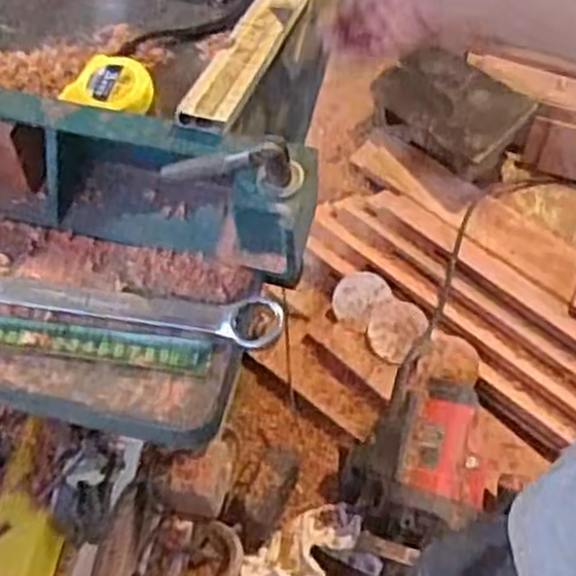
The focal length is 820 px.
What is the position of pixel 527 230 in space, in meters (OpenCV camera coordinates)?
(0.441, -0.107, 1.494)

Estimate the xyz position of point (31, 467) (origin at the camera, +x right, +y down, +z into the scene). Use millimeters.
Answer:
(-240, 166, 797)

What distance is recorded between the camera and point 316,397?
4.415 feet

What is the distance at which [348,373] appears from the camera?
4.407ft

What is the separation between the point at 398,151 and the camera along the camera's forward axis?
154.0 centimetres

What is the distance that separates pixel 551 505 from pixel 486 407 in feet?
2.787

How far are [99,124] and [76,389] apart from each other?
16.8cm

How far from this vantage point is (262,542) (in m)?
1.242

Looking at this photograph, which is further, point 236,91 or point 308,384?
point 308,384

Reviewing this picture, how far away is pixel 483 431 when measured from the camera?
130.1 centimetres

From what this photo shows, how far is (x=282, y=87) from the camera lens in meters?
0.620

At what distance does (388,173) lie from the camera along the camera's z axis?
1509mm

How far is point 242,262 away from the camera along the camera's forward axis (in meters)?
0.552

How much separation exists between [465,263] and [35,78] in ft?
3.105

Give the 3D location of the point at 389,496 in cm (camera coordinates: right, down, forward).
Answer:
(14.5, 29.1, 119.6)

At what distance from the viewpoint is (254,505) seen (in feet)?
3.915

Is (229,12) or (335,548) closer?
(229,12)

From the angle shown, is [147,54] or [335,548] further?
[335,548]

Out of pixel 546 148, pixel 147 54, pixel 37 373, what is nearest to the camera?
pixel 37 373

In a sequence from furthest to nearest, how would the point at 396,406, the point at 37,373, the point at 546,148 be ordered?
the point at 546,148 > the point at 396,406 > the point at 37,373

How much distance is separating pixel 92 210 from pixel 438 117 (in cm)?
104.5

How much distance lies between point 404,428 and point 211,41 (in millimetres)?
733

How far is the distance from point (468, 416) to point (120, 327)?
78.6 cm
